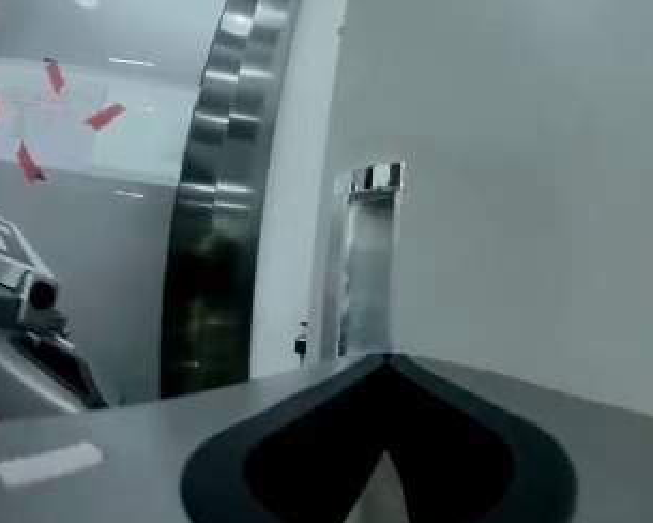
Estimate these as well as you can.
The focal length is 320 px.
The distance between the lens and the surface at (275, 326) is 21 inches.
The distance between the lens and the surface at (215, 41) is 26 inches.
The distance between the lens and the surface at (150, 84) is 26 inches.
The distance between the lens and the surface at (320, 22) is 21 inches.
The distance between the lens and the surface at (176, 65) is 26 inches.
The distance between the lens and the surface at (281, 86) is 20 inches.
